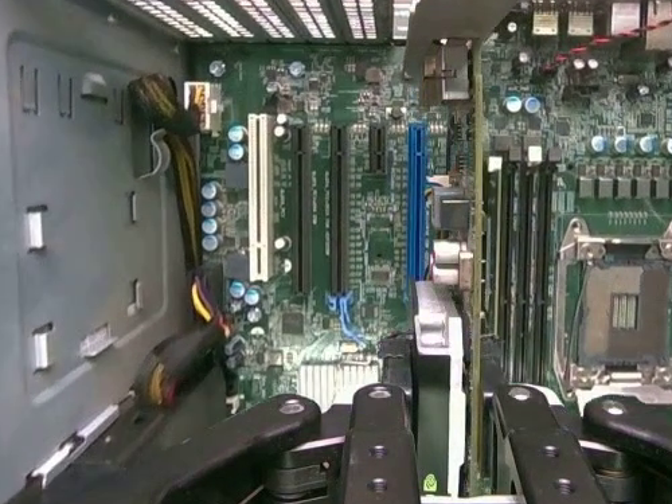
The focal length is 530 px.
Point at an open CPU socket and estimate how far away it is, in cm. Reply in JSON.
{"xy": [624, 316], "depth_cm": 29.1}
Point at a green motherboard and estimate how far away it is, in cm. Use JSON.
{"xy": [368, 256], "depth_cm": 28.6}
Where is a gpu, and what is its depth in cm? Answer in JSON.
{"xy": [442, 383], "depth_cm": 12.7}
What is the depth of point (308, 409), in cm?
10.1
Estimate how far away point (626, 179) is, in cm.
28.0
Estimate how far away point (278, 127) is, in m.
0.27
